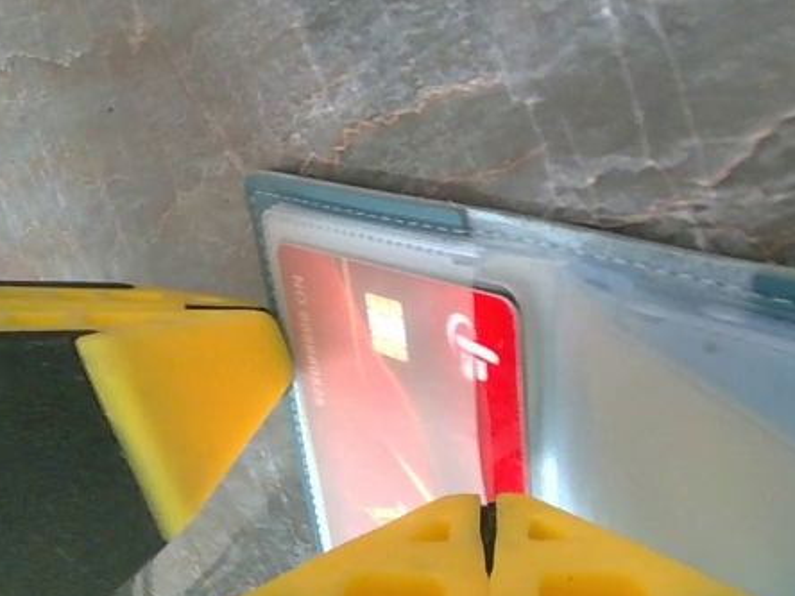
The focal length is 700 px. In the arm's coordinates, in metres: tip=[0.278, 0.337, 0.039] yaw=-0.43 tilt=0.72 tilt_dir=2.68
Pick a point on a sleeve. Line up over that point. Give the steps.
Sleeve: pixel (398, 398)
Going straight down, the gripper lands at: (539, 492)
Gap right in the picture ≈ -0.029 m
Gap up in the picture ≈ 0.002 m
Picture right, in the arm's axes = (cos(yaw), sin(yaw)) = (cos(-0.43), sin(-0.43)) = (0.909, -0.417)
Picture up, in the arm's axes = (-sin(yaw), cos(yaw)) = (0.417, 0.909)
Move = gap right * picture right + gap up * picture up = -0.029 * (0.909, -0.417) + 0.002 * (0.417, 0.909) = (-0.026, 0.014) m
New position = tip + move = (0.278, 0.337) + (-0.026, 0.014) = (0.252, 0.351) m
Distance to move = sqrt((-0.026)^2 + 0.014^2) = 0.030 m
Lined up before moving (within 0.02 m)? 0.030 >= 0.02, so no
